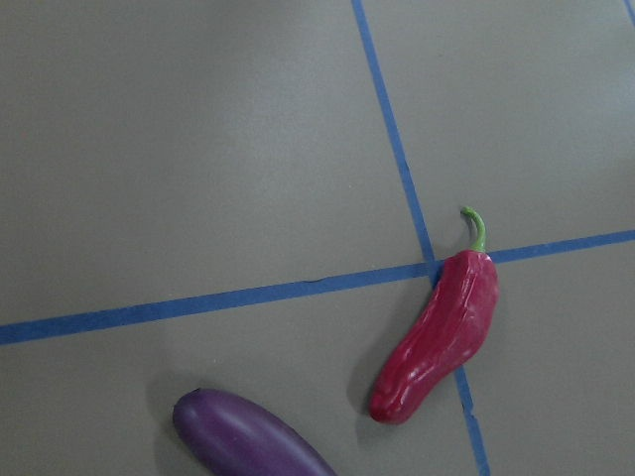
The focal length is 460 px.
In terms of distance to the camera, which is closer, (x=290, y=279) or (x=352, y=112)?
(x=290, y=279)

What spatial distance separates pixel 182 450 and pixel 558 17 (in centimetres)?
46.8

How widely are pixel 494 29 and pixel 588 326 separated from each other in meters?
0.255

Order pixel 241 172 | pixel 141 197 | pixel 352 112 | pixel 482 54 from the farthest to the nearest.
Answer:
1. pixel 482 54
2. pixel 352 112
3. pixel 241 172
4. pixel 141 197

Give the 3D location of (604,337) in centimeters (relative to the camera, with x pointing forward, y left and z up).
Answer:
(34.3, -21.5, -7.3)

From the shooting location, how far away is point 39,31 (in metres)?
0.266

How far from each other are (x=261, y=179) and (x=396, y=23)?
0.588 ft

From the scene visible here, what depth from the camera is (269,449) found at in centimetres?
22.6

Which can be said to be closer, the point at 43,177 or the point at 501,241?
the point at 43,177

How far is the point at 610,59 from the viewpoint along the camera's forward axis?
43.6 centimetres

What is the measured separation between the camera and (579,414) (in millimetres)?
321

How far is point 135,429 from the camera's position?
0.230 m

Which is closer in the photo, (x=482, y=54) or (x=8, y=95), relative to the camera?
(x=8, y=95)

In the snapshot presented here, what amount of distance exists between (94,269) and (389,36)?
26.7cm

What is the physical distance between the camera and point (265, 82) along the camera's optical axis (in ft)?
1.004

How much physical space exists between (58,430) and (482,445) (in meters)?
0.244

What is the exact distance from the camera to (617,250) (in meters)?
0.374

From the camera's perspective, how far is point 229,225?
271 millimetres

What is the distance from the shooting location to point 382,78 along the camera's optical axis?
337mm

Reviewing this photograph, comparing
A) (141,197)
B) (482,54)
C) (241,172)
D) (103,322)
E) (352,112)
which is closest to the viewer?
(103,322)

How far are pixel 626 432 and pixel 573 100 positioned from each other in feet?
0.894

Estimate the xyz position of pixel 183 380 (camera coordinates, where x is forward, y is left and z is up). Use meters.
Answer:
(0.241, 0.070, -0.074)

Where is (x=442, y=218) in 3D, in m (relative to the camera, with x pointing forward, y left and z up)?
(0.325, -0.088, 0.015)
